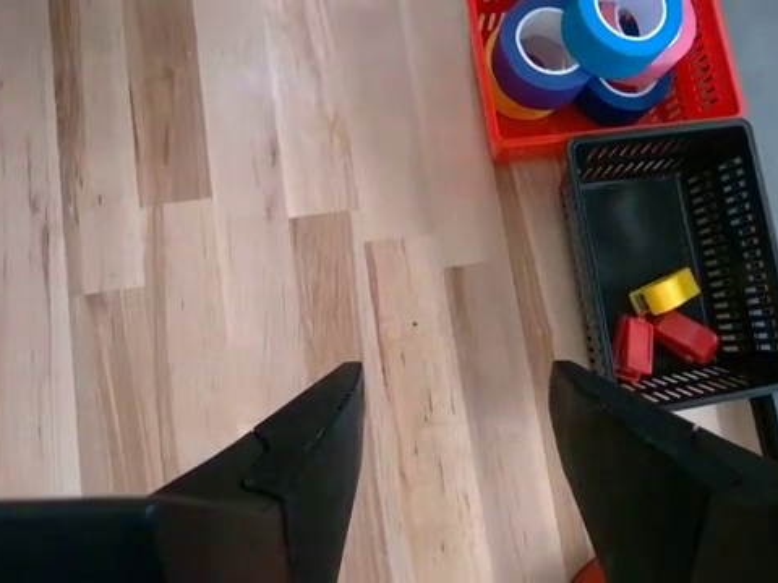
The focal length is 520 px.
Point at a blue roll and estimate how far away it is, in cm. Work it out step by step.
Location: (616, 54)
Endpoints: (564, 39), (675, 39)
Size in the image = 675 - 564 = 111 px
True size ≈ 5.9 cm
Depth = focal length · true size / size in the image = 520 · 5.9 / 111 = 27.6 cm
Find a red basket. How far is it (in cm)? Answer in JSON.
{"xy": [705, 97], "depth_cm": 32.1}
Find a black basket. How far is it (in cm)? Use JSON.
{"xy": [666, 208], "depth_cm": 34.2}
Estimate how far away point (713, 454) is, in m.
0.066
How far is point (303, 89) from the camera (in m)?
0.337
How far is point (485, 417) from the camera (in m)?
0.318
